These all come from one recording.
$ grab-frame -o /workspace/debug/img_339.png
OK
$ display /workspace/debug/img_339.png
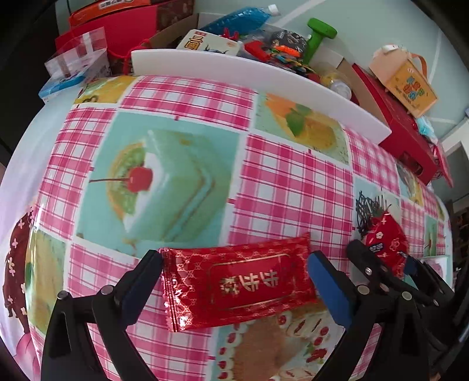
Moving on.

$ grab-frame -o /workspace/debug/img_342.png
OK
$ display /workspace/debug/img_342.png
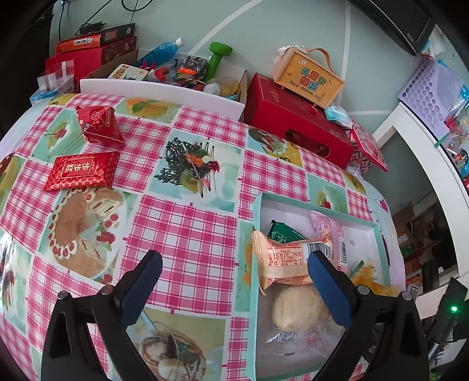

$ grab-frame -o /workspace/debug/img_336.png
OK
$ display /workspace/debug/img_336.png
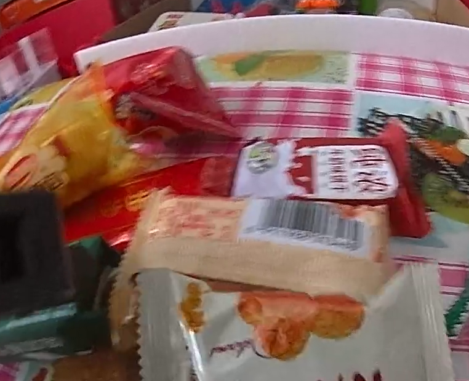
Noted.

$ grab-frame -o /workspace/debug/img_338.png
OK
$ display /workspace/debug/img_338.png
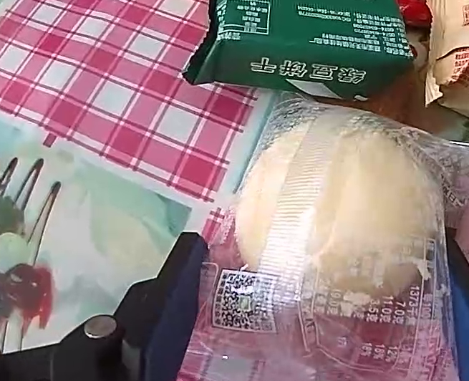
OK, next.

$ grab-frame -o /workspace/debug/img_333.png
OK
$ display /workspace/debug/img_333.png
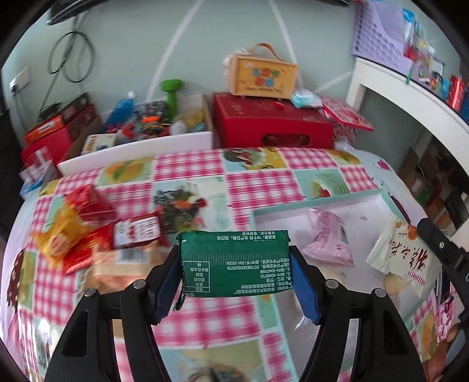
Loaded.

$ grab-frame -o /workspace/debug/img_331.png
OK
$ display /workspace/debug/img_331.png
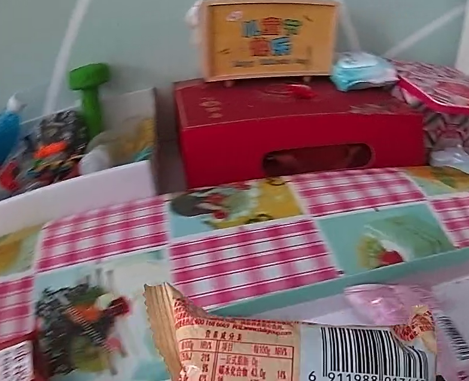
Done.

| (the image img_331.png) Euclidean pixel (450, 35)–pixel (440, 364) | 30.3 in |
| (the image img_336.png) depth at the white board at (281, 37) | 12.4 in |
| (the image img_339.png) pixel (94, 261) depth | 4.0 in |
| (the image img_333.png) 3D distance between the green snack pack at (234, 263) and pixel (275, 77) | 22.4 in |
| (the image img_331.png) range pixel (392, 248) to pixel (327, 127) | 8.5 in |
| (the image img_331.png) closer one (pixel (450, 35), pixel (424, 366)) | pixel (424, 366) |
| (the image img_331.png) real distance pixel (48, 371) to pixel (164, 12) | 22.0 in |
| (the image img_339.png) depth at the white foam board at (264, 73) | 6.8 in |
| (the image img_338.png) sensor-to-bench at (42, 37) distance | 6.5 in |
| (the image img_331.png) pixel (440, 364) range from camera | 6.0 in |
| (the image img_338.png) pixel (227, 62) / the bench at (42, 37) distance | 3.4 in |
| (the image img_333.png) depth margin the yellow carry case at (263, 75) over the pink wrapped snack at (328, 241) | 10.6 in |
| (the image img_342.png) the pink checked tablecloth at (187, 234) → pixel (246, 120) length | 13.8 in |
